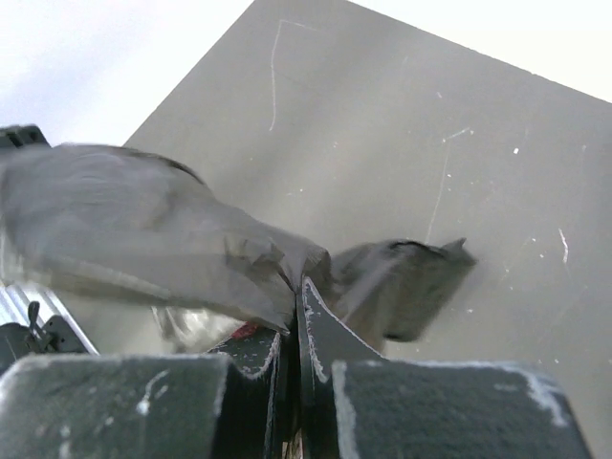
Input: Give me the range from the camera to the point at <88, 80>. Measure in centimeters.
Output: Close to 61.9 cm.
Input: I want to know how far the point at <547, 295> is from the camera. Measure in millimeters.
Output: That's 424 mm.
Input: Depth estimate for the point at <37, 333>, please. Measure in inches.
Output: Estimated at 22.2 in.
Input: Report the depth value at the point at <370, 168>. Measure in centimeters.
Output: I'd estimate 53.5 cm.
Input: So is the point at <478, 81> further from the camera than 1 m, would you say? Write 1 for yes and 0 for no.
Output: 0
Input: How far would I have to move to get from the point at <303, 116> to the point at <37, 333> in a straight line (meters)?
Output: Approximately 0.529 m.
